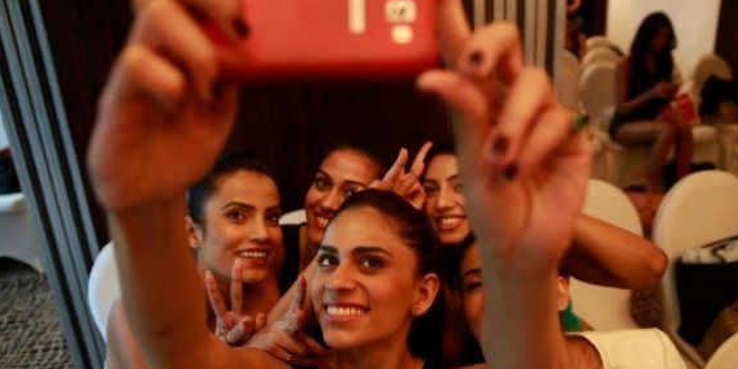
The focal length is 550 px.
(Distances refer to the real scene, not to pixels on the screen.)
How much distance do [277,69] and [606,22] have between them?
5238 millimetres

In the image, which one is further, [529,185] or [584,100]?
[584,100]

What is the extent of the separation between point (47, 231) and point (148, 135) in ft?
5.29

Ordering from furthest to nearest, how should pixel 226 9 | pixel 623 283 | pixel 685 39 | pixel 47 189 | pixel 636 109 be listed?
1. pixel 685 39
2. pixel 636 109
3. pixel 47 189
4. pixel 623 283
5. pixel 226 9

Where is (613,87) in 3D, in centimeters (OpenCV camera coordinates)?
(146, -58, 328)

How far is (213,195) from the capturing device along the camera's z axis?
44.3 inches

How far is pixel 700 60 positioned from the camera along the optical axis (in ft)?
12.0

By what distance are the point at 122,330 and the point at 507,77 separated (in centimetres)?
75

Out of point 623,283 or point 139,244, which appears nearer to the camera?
point 139,244

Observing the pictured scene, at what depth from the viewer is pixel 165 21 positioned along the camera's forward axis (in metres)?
0.35

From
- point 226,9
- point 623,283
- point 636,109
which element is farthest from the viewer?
point 636,109

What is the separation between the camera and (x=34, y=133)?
1607 millimetres

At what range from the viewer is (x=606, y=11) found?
16.0ft

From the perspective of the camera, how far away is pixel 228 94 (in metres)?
0.42

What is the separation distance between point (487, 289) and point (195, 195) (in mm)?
840

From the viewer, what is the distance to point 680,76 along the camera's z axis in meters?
4.06

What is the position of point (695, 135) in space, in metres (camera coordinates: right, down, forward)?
(1.85, -0.28, 3.12)

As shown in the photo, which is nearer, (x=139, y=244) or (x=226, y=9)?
(x=226, y=9)

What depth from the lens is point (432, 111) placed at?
174 centimetres

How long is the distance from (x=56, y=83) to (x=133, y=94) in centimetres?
141

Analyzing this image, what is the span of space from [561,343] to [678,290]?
1066 millimetres

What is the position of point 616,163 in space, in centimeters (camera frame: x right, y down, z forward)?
(139, -12, 310)

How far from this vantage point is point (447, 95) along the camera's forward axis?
0.38m
